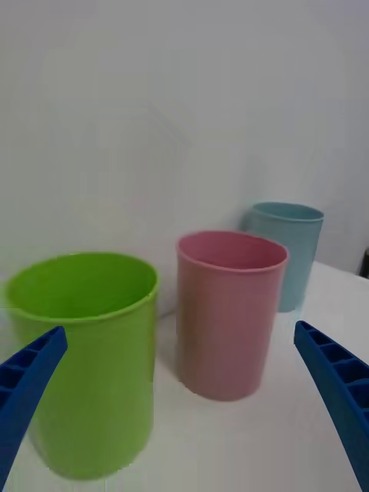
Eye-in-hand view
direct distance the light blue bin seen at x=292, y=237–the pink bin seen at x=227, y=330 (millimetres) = 311
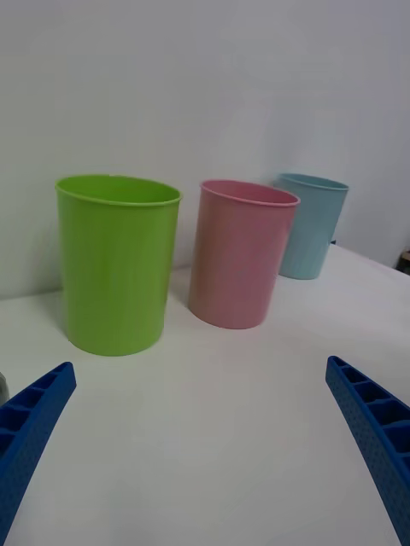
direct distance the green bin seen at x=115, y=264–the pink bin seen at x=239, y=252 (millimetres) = 193
